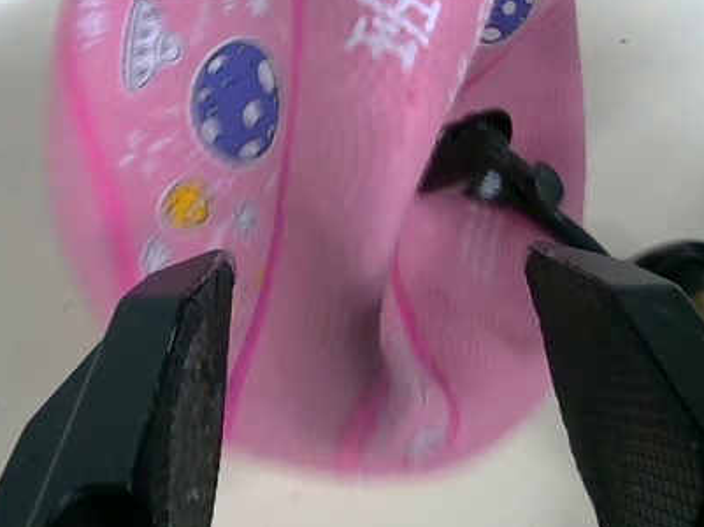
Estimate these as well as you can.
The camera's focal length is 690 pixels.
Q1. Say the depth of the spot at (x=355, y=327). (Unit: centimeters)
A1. 11.4 cm.

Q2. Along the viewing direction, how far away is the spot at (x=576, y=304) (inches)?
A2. 3.5 in, roughly.

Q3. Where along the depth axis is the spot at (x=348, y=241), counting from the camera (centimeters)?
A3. I'd say 11.0 cm.

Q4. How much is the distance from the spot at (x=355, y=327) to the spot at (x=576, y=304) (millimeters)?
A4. Around 38 mm.

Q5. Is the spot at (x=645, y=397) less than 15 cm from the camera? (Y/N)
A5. Y

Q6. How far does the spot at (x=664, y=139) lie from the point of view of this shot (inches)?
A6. It's about 12.9 in away.

